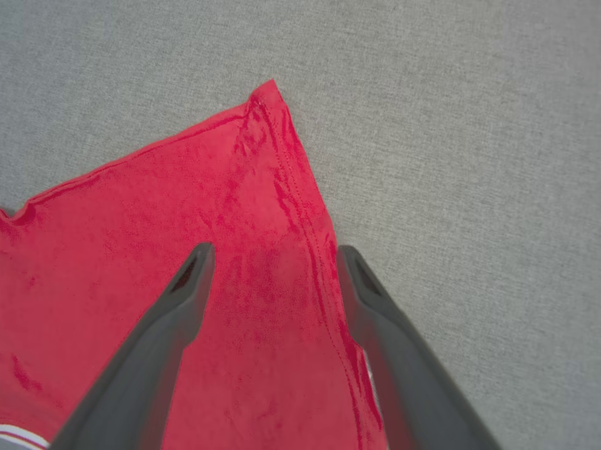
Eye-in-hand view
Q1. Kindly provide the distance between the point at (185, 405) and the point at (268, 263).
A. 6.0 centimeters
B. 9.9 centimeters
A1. B

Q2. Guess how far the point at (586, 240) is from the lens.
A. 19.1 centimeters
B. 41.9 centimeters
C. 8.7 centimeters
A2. A

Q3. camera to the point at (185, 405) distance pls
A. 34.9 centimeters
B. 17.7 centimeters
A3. B

